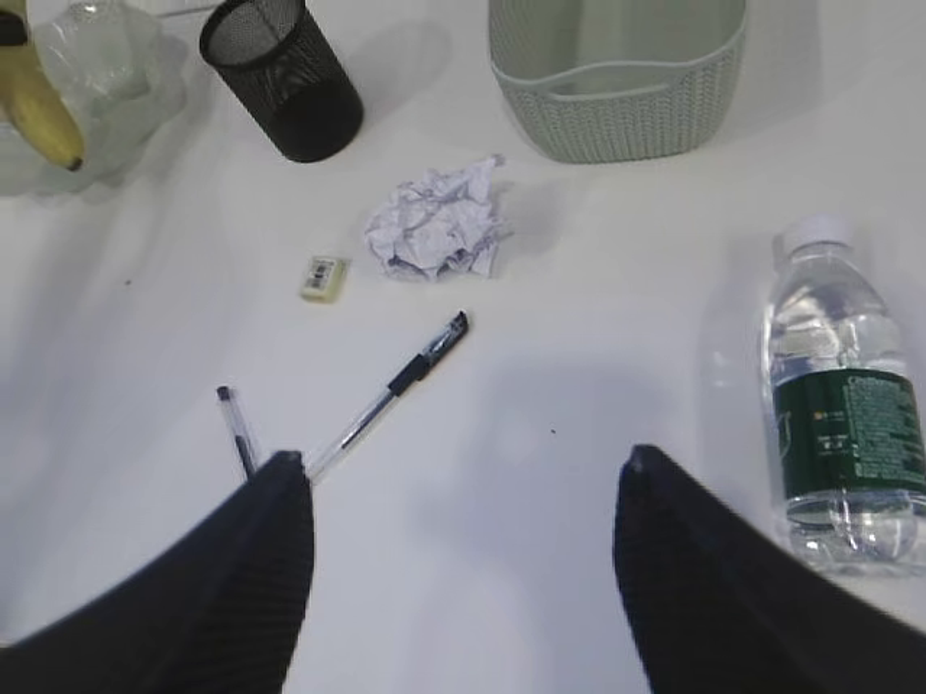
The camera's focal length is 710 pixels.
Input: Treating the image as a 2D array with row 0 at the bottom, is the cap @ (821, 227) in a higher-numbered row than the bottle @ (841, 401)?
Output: yes
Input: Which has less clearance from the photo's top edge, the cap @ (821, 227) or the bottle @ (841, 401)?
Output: the cap
